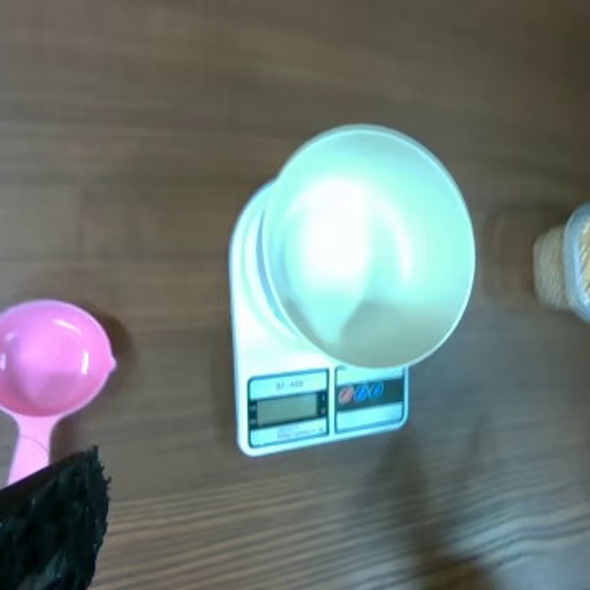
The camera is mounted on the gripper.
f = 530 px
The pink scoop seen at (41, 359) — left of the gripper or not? Yes
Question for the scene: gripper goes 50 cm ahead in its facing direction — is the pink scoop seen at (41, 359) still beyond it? No
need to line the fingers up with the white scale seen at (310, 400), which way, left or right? Left
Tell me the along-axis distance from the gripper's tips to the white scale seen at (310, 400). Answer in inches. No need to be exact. 11 in
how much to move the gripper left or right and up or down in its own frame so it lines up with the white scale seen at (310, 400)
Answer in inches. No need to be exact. Left by 2 in, then down by 7 in
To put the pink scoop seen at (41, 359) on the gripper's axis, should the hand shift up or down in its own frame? Down
